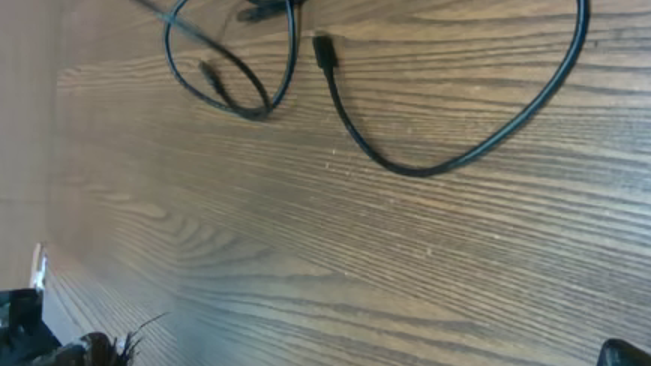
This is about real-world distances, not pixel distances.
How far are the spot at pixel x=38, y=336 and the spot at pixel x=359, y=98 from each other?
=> Straight line: 344.0 centimetres.
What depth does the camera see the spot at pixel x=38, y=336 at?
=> That's 309.4 centimetres.
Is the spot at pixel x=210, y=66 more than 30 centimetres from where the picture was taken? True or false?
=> True
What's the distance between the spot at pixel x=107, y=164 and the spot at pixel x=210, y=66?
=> Just about 27.6 centimetres.
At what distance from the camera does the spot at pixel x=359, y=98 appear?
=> The spot at pixel x=359, y=98 sits about 31.1 centimetres away.
